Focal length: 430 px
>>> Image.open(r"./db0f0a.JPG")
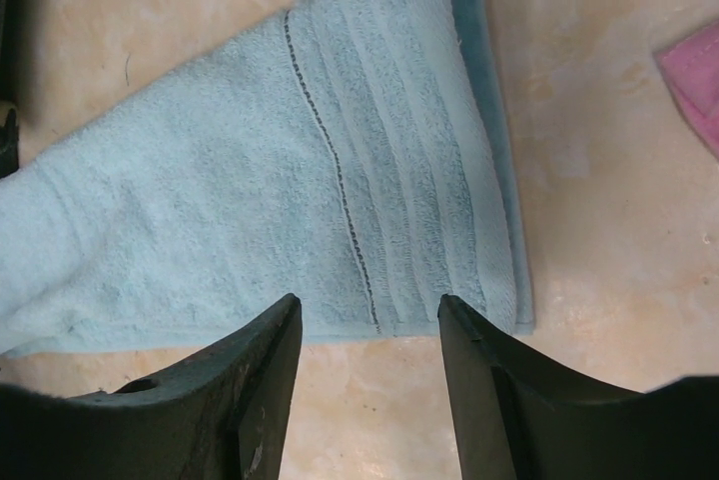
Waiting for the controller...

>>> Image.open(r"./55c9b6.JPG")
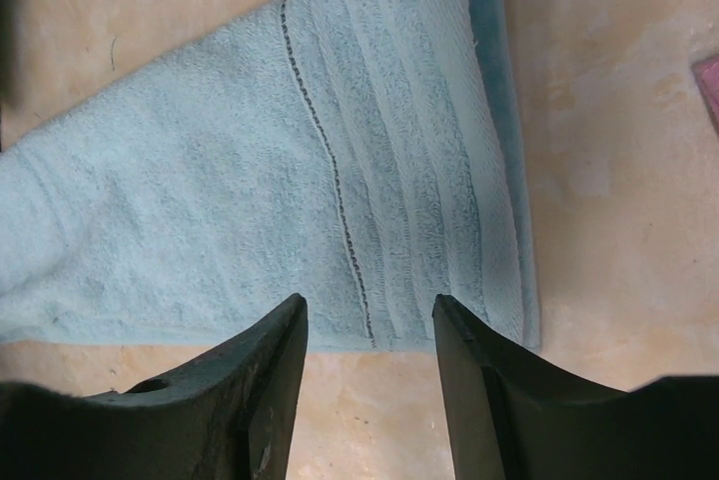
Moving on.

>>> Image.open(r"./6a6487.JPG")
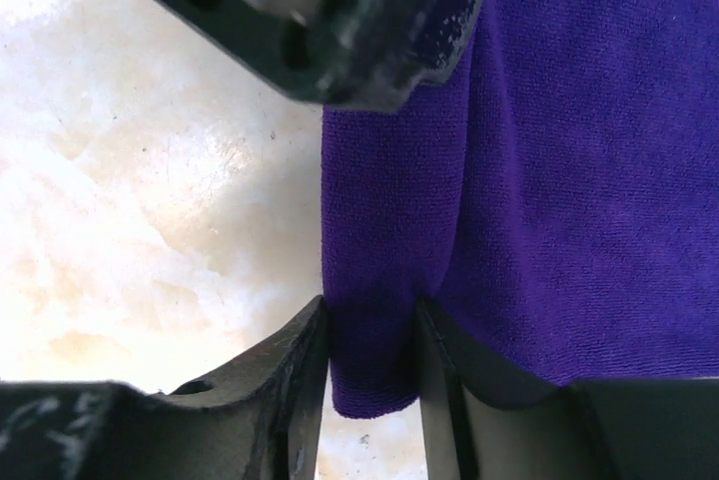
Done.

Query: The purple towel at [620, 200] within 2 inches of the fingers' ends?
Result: No.
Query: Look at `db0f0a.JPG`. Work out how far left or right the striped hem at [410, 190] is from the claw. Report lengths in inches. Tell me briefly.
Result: I'd say 0.6 inches right.
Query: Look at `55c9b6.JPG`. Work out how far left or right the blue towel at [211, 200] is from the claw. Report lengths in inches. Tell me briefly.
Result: 3.3 inches left or so.
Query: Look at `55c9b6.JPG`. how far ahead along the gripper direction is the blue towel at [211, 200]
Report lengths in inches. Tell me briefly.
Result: About 3.0 inches along the axis.
